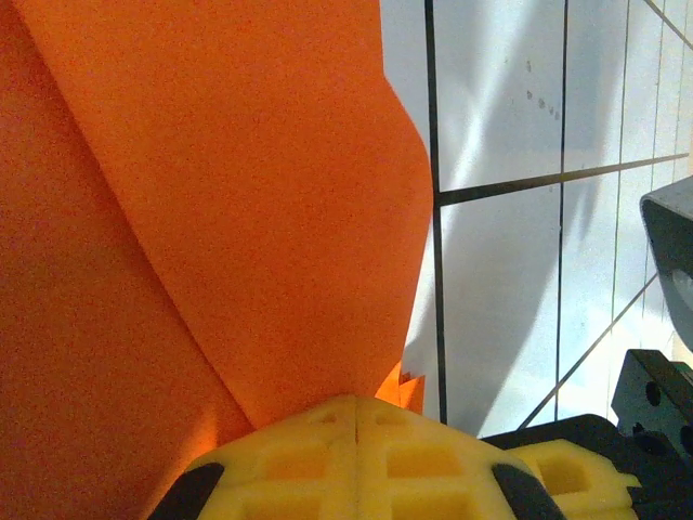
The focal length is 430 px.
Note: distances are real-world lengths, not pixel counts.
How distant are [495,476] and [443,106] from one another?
0.09 m

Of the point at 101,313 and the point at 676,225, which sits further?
the point at 676,225

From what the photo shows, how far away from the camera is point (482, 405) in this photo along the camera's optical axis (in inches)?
5.90

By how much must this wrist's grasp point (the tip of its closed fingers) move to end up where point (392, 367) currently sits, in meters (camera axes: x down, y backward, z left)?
(-0.009, -0.008, -0.010)

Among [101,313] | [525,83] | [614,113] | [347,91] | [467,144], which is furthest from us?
[614,113]

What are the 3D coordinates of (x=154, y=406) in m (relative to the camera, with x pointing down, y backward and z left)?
(0.023, -0.067, 0.030)

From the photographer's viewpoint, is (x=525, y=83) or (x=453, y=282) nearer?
(x=453, y=282)

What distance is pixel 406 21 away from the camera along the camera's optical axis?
0.10 meters

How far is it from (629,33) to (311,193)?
0.868 ft

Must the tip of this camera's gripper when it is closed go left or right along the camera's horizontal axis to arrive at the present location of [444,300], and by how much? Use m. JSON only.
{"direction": "right", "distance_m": 0.028}

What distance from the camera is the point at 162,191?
0.06m

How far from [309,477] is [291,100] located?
63 millimetres

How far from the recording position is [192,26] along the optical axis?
0.06 meters

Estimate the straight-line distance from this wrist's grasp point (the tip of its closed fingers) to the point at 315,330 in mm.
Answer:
23

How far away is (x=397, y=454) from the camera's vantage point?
0.07 metres

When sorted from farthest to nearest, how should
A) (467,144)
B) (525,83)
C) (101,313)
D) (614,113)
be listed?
(614,113) > (525,83) > (467,144) > (101,313)

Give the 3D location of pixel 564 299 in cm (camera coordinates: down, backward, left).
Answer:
(1.8, -20.3, -10.5)

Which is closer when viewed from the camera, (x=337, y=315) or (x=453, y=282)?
(x=337, y=315)

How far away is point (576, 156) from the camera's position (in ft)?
0.65

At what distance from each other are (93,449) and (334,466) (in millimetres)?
35

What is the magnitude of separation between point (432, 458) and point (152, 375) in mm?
48

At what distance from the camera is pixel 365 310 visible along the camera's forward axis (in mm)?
93

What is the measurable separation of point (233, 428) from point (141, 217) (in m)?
0.04

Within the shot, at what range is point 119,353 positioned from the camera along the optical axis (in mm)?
62

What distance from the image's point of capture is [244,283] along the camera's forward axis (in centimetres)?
7.4

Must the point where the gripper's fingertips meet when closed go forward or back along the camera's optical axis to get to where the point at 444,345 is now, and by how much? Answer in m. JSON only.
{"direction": "forward", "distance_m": 0.034}

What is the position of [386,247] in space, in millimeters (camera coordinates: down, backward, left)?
(-3, -93, -9)
